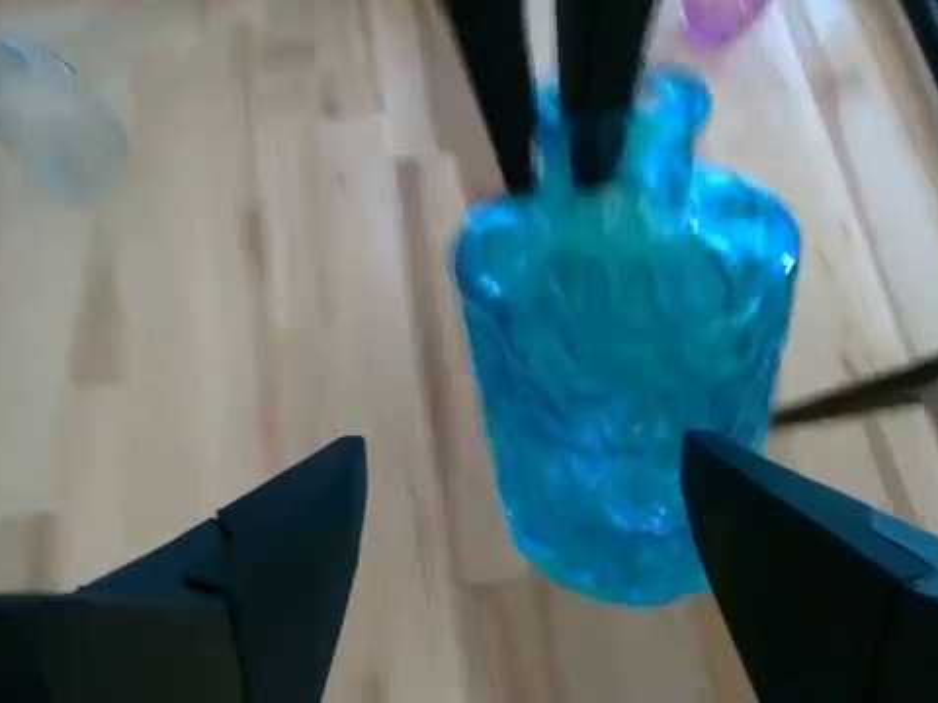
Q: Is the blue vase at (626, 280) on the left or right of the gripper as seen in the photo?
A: The blue vase at (626, 280)? right.
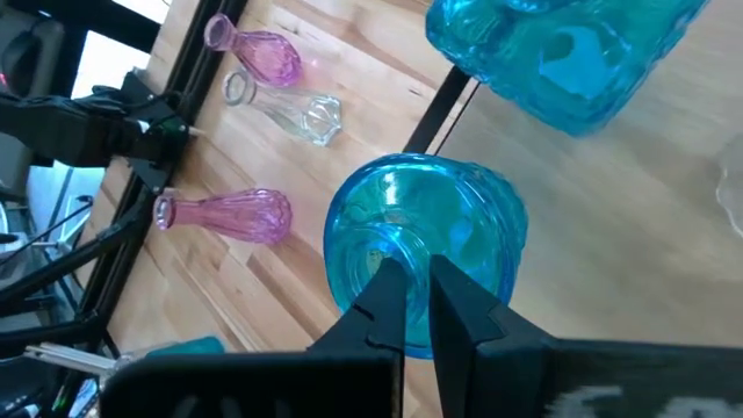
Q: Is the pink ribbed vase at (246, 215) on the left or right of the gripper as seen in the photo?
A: The pink ribbed vase at (246, 215)? left.
